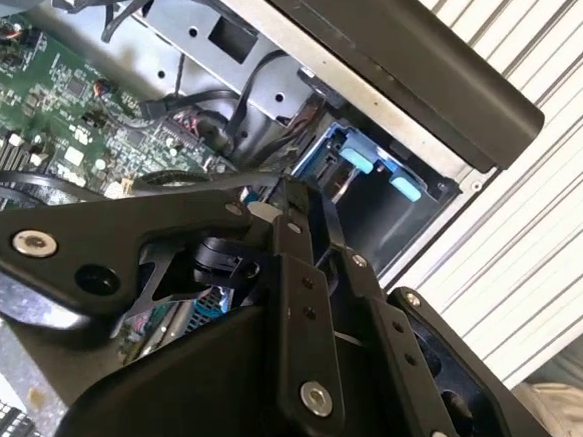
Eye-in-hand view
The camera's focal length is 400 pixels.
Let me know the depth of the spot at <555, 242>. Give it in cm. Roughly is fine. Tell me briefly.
The z-distance from the camera to the spot at <555, 242> is 37 cm.
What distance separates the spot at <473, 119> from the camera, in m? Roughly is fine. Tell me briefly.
The camera is separated from the spot at <473, 119> by 0.17 m.
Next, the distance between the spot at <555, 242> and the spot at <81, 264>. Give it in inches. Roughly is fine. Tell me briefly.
Straight-line distance, the spot at <555, 242> to the spot at <81, 264>: 16 in.
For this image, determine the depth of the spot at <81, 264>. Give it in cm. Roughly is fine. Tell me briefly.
From the viewpoint of this photo, the spot at <81, 264> is 7 cm away.
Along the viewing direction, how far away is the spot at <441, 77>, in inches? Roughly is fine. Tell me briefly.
In camera coordinates, the spot at <441, 77> has a depth of 7 in.
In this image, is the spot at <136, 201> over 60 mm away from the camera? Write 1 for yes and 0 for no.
1
